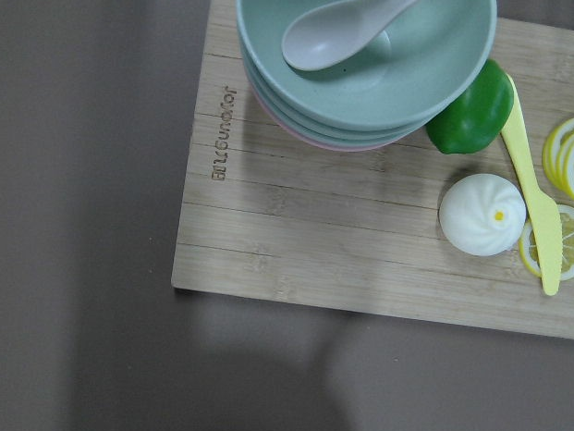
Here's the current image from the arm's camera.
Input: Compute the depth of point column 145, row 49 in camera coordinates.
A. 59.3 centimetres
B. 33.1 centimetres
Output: B
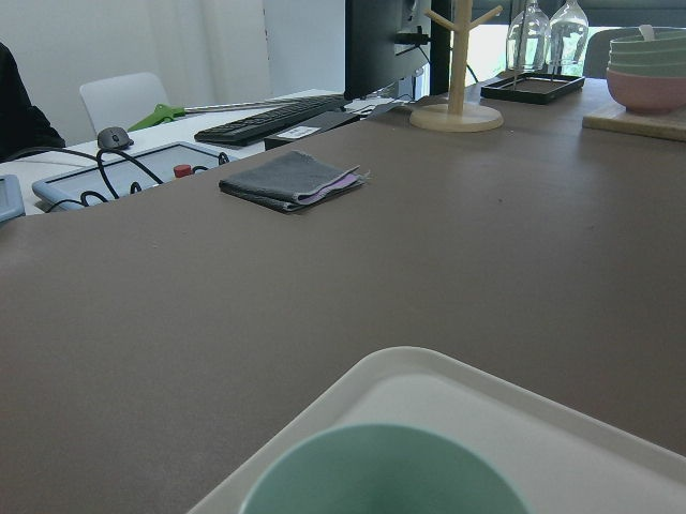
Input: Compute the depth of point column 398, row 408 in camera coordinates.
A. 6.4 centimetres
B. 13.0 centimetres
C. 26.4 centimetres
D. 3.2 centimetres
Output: C
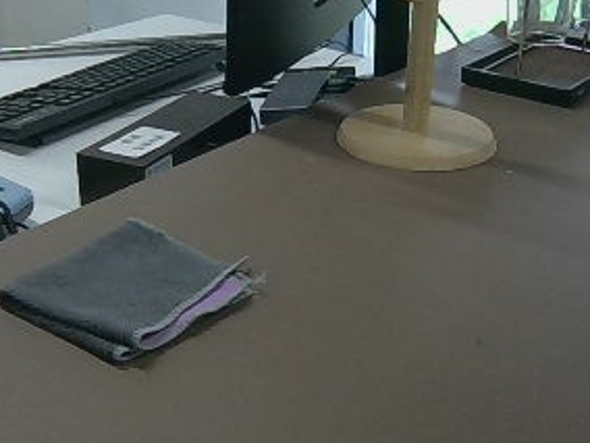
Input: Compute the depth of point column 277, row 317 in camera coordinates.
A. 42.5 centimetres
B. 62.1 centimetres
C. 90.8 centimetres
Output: B
